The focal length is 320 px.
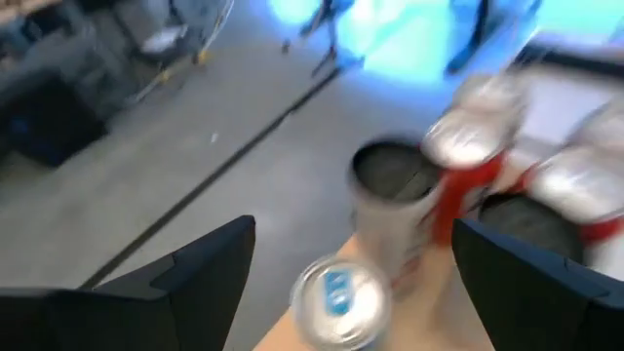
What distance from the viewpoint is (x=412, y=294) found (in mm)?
288

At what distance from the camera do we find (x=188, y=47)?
9.585 ft

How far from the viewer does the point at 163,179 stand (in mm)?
1923

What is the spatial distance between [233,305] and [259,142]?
191.3cm

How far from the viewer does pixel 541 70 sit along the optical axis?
66.5cm

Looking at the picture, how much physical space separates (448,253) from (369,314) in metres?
0.185

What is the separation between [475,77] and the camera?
0.277 meters

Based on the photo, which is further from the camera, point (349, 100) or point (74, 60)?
point (74, 60)

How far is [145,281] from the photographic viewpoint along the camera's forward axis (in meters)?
0.065

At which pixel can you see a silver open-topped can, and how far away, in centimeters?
(392, 199), 17.7 centimeters

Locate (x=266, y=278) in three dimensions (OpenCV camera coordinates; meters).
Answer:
(-0.211, 0.434, 1.380)

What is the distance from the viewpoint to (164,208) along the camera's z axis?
1.769 metres

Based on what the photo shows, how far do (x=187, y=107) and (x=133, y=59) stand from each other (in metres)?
0.885

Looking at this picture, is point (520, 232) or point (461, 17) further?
point (461, 17)

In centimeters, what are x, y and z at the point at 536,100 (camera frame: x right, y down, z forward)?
(43.6, -15.4, 61.4)

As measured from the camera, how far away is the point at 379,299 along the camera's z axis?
0.165 meters

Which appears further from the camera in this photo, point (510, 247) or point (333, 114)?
point (333, 114)

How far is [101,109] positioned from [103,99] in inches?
3.76
